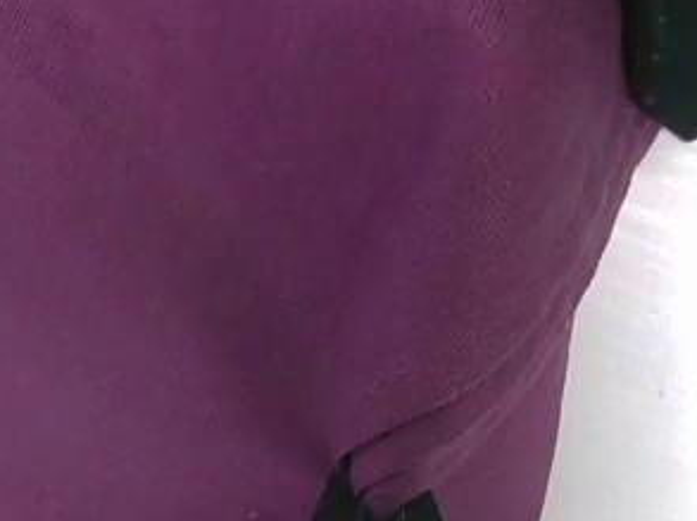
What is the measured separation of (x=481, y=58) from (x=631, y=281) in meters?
0.081

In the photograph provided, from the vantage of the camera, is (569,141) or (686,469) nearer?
(569,141)

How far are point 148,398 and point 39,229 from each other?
0.109 ft

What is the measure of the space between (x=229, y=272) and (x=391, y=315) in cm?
3.7

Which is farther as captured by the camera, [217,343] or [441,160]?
[217,343]

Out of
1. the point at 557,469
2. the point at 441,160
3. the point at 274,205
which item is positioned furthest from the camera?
the point at 557,469

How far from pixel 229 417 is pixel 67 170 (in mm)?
48

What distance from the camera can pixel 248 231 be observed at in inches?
5.80

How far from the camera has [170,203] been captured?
0.500ft

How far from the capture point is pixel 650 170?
0.175 m

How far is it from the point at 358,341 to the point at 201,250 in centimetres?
3.7

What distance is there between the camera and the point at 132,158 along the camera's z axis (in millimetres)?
153

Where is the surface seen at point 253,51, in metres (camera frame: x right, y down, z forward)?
(-0.013, -0.030, 0.138)

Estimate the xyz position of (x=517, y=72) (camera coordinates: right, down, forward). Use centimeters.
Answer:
(2.1, -2.3, 11.6)

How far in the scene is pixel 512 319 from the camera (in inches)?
4.98

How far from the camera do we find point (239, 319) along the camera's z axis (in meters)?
0.150

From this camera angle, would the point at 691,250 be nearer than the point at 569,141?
No

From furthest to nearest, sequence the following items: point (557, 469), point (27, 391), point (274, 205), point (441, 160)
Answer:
point (557, 469)
point (27, 391)
point (274, 205)
point (441, 160)

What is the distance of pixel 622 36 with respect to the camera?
0.131m

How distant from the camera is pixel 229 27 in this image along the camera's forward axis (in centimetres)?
14.0

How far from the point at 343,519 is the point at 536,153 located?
0.178 ft

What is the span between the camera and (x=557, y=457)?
0.190m

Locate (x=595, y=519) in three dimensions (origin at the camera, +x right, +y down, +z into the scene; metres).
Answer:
(0.053, 0.055, 0.190)
